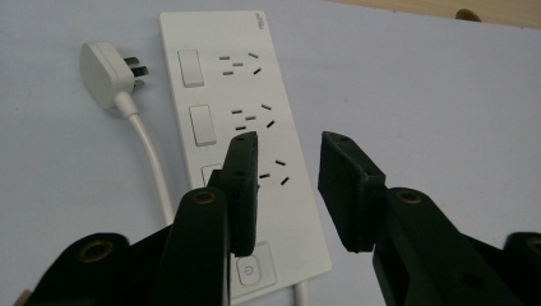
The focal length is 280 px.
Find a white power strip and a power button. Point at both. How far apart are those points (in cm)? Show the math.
White power strip: at (230, 97), depth ≈ 20.3 cm
Power button: at (246, 263), depth ≈ 17.9 cm
Offset across the image ≈ 11.3 cm
Depth offset = 20.3 - 17.9 = 2.4 cm
Distance = √(offset across the image² + depth offset²) = √(11.3² + 2.4²) = 11.6 cm
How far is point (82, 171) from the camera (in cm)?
18.8
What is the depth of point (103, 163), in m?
0.192
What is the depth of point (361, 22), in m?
0.288
